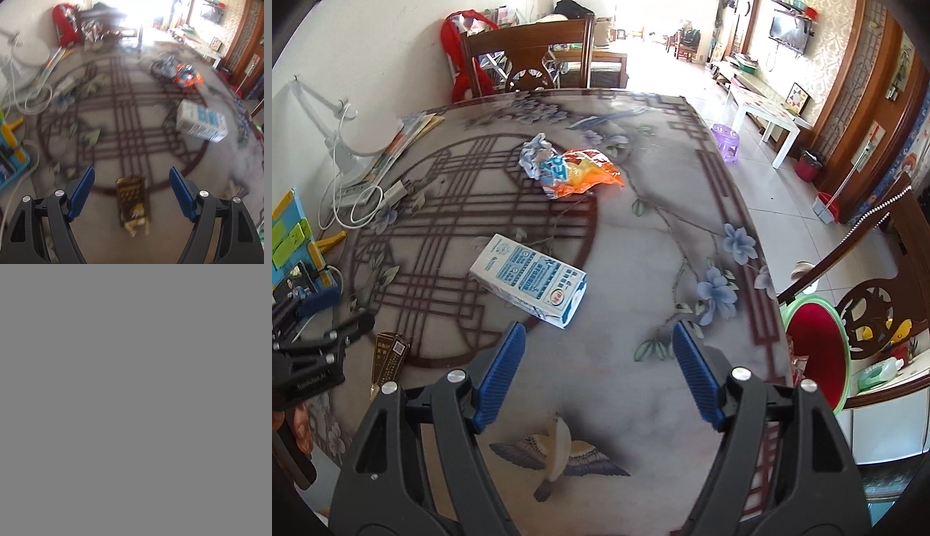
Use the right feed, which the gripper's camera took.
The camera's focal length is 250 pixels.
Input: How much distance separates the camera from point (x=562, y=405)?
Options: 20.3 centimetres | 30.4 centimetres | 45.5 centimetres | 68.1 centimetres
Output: 20.3 centimetres
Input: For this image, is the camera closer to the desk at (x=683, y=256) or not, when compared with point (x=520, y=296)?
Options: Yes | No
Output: No
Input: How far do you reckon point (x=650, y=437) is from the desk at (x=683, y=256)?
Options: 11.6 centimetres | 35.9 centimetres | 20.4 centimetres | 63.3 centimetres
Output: 20.4 centimetres
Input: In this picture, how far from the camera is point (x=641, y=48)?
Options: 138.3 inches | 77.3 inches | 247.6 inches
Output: 138.3 inches
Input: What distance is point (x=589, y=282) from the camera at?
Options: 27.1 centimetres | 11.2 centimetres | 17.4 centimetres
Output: 27.1 centimetres
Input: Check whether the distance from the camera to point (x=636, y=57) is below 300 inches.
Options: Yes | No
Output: Yes
